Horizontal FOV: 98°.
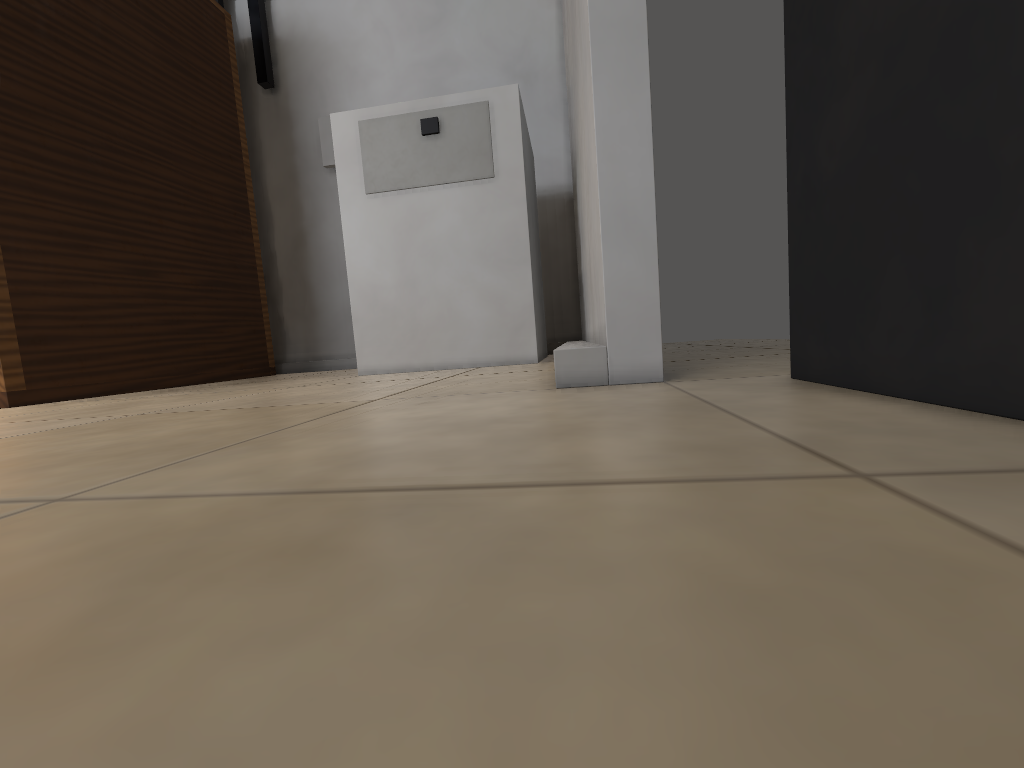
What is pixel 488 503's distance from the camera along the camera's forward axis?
209 mm

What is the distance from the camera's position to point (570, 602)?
0.413ft

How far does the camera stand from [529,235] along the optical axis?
4.829 feet

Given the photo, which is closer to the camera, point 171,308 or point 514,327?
point 514,327

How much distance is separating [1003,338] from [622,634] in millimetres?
358

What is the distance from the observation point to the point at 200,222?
1988 millimetres

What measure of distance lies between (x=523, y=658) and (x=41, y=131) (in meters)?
2.157

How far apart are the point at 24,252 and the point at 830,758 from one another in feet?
6.673

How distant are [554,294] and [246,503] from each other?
7.189 ft

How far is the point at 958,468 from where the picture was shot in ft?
0.681

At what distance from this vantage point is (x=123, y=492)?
0.913 ft

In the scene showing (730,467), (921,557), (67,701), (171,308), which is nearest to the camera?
(67,701)

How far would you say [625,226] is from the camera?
2.095 feet

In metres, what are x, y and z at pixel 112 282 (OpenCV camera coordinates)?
(-1.435, -0.365, 1.588)

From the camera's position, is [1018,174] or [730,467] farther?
[1018,174]

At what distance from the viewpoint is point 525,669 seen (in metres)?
0.101

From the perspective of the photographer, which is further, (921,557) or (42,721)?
(921,557)

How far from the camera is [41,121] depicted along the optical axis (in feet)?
4.599

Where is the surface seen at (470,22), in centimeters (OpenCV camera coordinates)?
(-21.1, -183.9, 224.9)

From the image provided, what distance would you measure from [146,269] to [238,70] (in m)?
1.474

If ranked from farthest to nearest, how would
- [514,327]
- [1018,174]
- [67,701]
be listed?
[514,327], [1018,174], [67,701]

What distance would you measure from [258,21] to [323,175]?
0.813m

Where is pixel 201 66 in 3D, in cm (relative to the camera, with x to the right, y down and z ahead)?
(-144.0, -147.2, 205.0)
